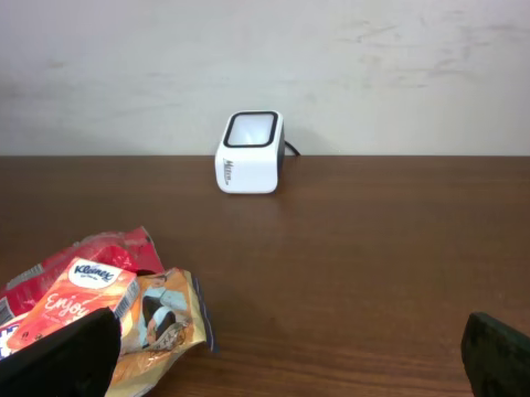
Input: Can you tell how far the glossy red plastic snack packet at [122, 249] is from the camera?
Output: 0.336m.
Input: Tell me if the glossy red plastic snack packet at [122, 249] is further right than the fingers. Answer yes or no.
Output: No.
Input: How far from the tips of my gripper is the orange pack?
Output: The orange pack is 0.220m away.
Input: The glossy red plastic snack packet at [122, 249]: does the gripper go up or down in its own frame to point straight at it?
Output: The gripper should go down.
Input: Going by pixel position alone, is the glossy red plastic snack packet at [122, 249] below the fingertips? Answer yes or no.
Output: No.
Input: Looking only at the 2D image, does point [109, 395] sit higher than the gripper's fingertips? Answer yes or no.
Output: No.
